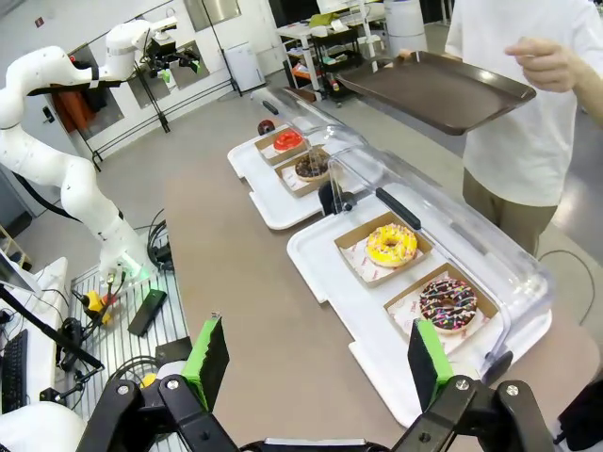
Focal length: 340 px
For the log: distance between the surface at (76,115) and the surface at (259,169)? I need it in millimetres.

Around 3525mm.

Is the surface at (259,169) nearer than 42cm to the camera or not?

Nope

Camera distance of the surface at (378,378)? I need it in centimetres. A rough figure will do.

Roughly 47cm from the viewpoint.

